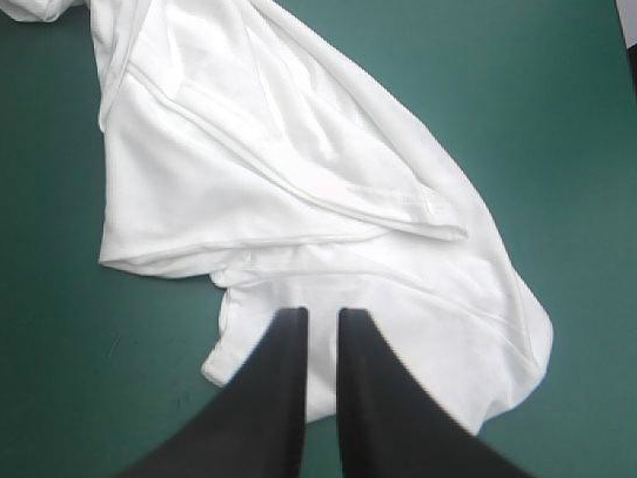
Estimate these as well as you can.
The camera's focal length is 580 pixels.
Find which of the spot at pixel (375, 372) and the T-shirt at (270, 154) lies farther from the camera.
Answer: Checking the spot at pixel (375, 372) against the T-shirt at (270, 154), the farther from the camera turns out to be the T-shirt at (270, 154).
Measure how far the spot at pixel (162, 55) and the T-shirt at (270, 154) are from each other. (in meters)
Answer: The vector from the spot at pixel (162, 55) to the T-shirt at (270, 154) has a length of 0.110 m.
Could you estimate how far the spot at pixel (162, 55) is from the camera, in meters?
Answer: The spot at pixel (162, 55) has a depth from the camera of 0.419 m.
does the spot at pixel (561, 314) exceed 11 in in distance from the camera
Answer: Yes
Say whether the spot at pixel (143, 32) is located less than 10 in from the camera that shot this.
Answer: No
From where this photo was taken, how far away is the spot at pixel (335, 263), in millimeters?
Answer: The camera sees the spot at pixel (335, 263) at a depth of 394 mm.
